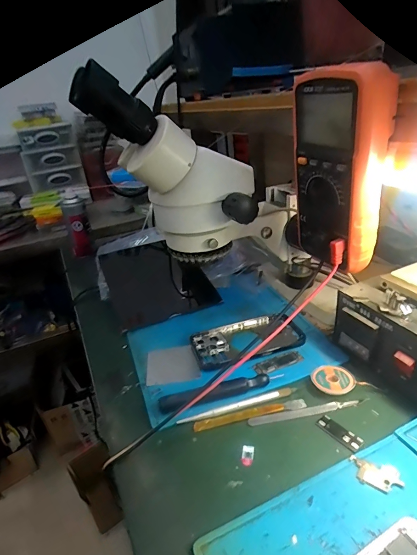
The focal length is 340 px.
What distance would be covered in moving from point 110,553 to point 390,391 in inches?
38.01

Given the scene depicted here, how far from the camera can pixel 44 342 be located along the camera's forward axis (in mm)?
1316

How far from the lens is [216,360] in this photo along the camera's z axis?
43.8 cm

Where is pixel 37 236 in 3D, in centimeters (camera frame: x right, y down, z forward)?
(-43.6, -10.5, 87.9)

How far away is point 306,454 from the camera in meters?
0.317

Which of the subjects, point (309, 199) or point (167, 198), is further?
point (167, 198)

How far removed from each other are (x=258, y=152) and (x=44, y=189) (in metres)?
0.648

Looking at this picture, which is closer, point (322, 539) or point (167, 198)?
point (322, 539)

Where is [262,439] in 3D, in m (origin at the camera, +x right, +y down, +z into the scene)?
(0.053, 0.159, 0.337)

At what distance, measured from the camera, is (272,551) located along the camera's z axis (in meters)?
0.251

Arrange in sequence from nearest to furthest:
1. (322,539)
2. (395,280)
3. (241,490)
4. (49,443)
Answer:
(322,539) → (241,490) → (395,280) → (49,443)

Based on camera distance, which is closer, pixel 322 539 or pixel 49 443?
pixel 322 539

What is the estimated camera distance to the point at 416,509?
0.875 ft

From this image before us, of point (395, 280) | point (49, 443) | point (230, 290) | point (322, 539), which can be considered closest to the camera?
point (322, 539)

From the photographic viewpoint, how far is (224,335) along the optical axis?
477 mm

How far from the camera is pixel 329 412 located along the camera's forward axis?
0.356 m

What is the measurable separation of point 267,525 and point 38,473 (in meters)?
1.177

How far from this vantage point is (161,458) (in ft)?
1.082

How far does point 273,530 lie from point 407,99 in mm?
356

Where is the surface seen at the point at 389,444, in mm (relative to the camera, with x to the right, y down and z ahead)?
(166, 154, 316)

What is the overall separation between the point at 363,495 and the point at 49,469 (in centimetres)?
120.6

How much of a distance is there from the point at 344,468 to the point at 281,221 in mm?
291

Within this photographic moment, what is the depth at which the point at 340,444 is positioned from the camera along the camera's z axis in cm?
32.4
